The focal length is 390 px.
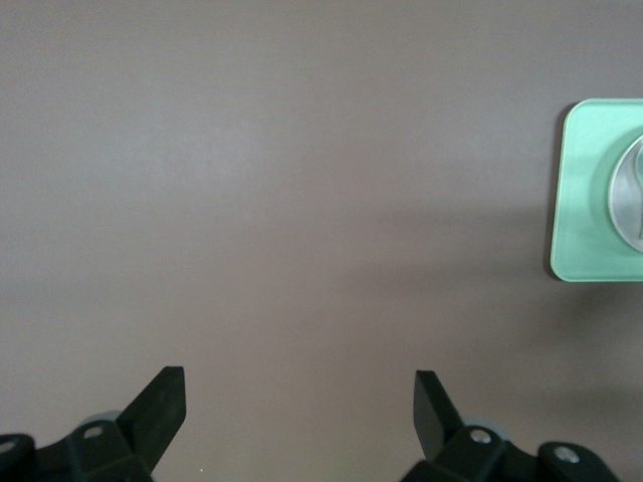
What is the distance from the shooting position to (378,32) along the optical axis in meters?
0.535

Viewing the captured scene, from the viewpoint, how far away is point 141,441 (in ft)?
0.383

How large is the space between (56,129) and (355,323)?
0.516 m

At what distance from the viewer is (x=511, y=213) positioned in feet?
1.907

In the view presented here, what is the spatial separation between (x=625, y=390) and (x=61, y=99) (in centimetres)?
97.1

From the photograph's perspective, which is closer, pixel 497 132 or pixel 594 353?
pixel 497 132

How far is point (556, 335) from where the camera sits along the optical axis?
614mm

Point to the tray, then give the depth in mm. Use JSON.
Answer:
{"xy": [583, 222], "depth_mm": 583}

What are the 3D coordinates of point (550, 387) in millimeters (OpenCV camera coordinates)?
(367, 231, 628)

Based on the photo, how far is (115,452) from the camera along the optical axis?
0.312ft

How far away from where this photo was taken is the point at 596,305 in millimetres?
608

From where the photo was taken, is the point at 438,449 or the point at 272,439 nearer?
the point at 438,449

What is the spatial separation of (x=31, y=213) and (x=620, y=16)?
2.896 feet

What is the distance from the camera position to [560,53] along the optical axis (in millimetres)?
546

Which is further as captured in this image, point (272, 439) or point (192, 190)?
point (272, 439)

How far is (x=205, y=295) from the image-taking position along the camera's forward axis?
0.590 m

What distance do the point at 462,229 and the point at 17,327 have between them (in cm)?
69.4

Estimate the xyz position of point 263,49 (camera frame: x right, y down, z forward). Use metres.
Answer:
(-0.084, -0.271, 0.535)
